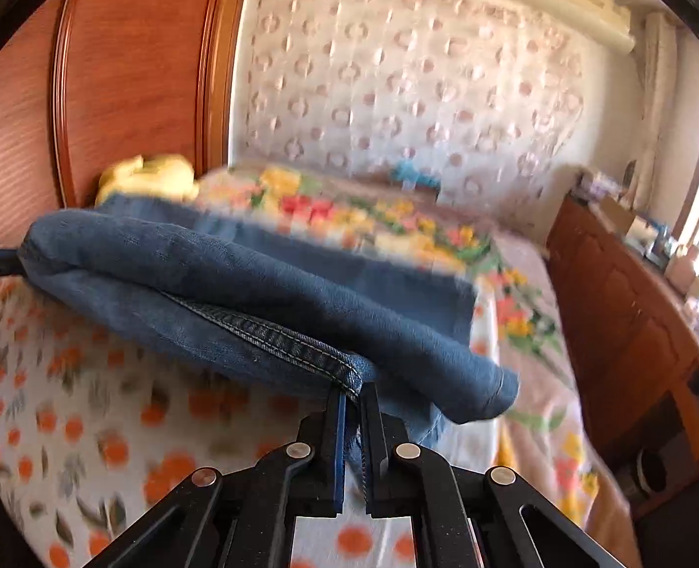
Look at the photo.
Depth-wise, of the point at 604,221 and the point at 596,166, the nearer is the point at 604,221.
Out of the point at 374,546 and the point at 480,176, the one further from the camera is the point at 480,176.
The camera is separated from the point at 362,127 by 1.8 m.
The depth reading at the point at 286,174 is 1.3 m.
